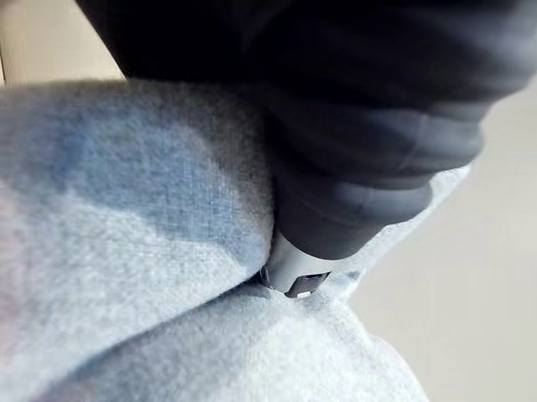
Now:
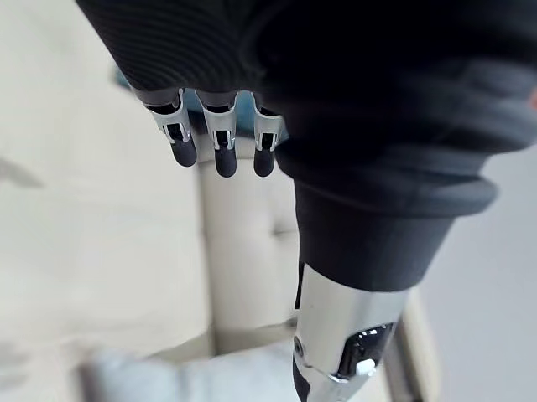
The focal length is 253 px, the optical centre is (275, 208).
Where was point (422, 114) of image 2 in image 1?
on the gripper
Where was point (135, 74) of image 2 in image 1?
on the gripper
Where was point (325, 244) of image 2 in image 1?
on the gripper
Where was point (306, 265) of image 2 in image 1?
on the gripper
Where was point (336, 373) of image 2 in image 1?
on the gripper
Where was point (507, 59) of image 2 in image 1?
on the gripper
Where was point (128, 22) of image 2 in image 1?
on the gripper
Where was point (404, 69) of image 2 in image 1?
on the gripper
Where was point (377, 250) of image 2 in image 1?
on the gripper
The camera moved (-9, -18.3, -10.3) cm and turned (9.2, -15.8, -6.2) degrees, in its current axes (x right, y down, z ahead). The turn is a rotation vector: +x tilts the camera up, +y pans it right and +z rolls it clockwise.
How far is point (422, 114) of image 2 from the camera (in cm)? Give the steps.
Match in image 1: it moves with the camera, so can't triangulate
Depth by eye ≈ 4.7 cm
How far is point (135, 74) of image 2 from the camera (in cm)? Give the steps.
Match in image 1: it moves with the camera, so can't triangulate
Depth by eye ≈ 8.1 cm
